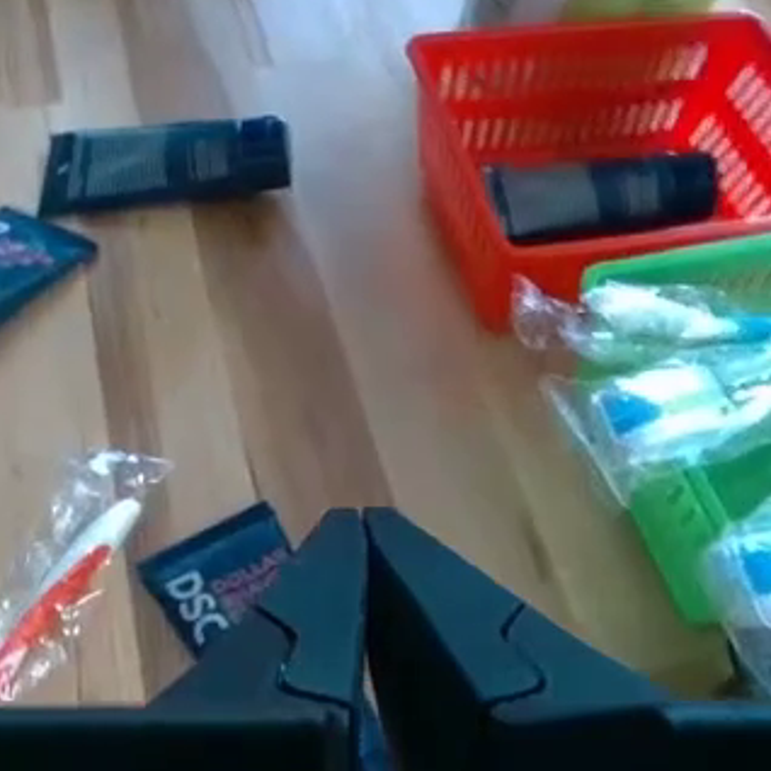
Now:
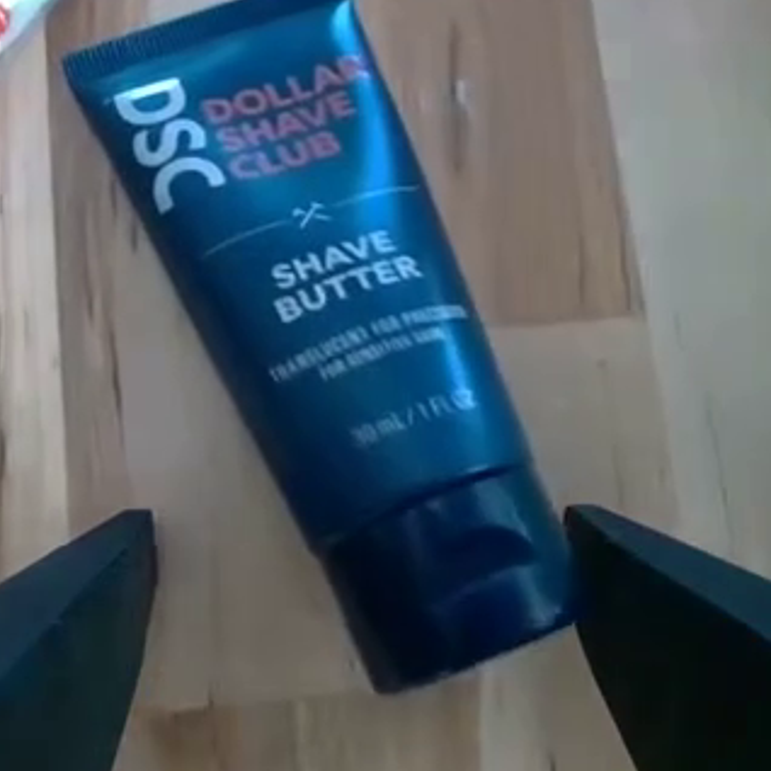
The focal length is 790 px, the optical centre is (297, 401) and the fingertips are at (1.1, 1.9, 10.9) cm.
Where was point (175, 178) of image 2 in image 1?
[204, 626]
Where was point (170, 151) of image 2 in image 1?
[199, 612]
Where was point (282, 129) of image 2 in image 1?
[252, 592]
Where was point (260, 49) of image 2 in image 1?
[234, 546]
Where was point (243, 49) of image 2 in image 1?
[226, 547]
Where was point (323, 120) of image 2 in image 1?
[269, 584]
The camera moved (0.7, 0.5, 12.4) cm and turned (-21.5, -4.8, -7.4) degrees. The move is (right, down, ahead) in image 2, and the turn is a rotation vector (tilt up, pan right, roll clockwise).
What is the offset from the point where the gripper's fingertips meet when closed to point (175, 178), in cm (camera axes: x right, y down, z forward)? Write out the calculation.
Same point in image 1: (204, 626)
Lens distortion: small
Corrected for the turn = (204, 626) rotated by (21.5, 4.8, 7.4) degrees = (265, 315)
Shift in y = 315 - 178 = 137 px
Pixels from centre = 315 - 401 = -86 px
Depth = (focal length * move down - pixels from centre * move ahead) / shift = (790 * 0.5 - (-86) * 12.4) / 137 = (395 - (-1066.4)) / 137 = 1461.4 / 137 = 10.7 cm
Right of the camera = (x - centre x) * depth / focal length = (175 - 297) * 10.7 / 790 = -1.7 cm
Down from the camera = (y - centre y) * depth / focal length = (178 - 401) * 10.7 / 790 = -3.0 cm
Offset = (right, down, depth) - fingertips = (-1.7, -3.0, 10.7) - (1.1, 1.9, 10.9) = (-2.8, -4.9, -0.2) cm
Is that point where the fingertips would close? no
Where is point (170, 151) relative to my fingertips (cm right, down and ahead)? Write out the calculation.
Same point in image 1: (199, 612)
Lens distortion: small
Corrected for the turn = (199, 612) rotated by (21.5, 4.8, 7.4) degrees = (261, 301)
Shift in y = 301 - 151 = 150 px
Pixels from centre = 301 - 401 = -100 px
Depth = (focal length * move down - pixels from centre * move ahead) / shift = (790 * 0.5 - (-100) * 12.4) / 150 = (395 - (-1240)) / 150 = 1635 / 150 = 10.9 cm
Right of the camera = (x - centre x) * depth / focal length = (170 - 297) * 10.9 / 790 = -1.8 cm
Down from the camera = (y - centre y) * depth / focal length = (151 - 401) * 10.9 / 790 = -3.4 cm
Offset = (right, down, depth) - fingertips = (-1.8, -3.4, 10.9) - (1.1, 1.9, 10.9) = (-2.9, -5.3, 0.0) cm
Is that point where the fingertips would close? no
